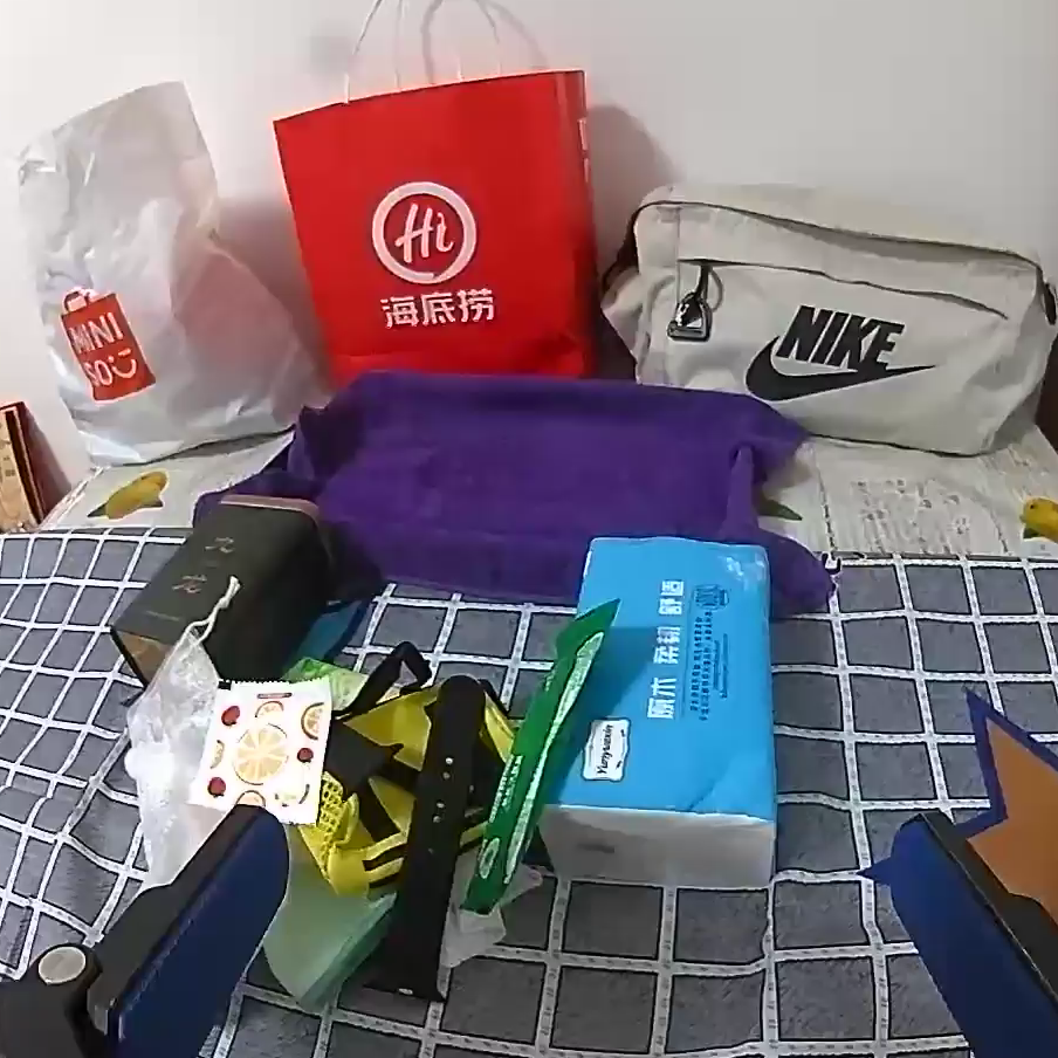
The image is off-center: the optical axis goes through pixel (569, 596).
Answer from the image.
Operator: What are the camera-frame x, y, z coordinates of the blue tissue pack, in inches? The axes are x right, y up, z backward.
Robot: [1.0, -2.5, -9.9]
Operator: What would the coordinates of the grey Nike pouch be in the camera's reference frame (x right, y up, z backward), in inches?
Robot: [6.3, 8.9, -18.9]
